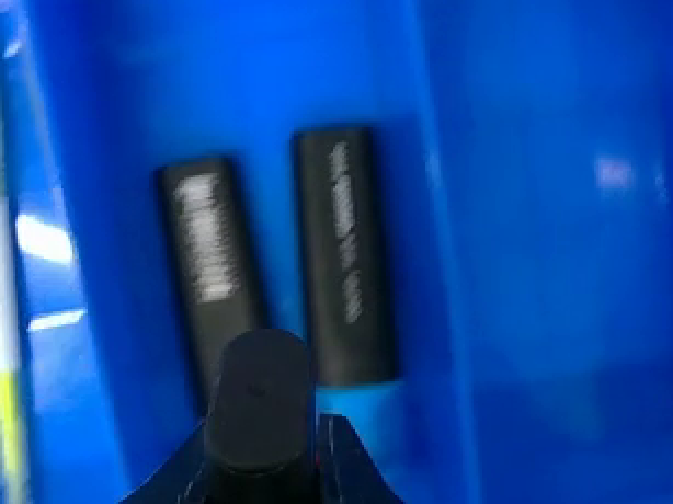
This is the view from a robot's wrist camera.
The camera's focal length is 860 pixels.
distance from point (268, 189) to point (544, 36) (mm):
92
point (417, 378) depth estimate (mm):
249
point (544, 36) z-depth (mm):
257
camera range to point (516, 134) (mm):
259
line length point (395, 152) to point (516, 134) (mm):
44
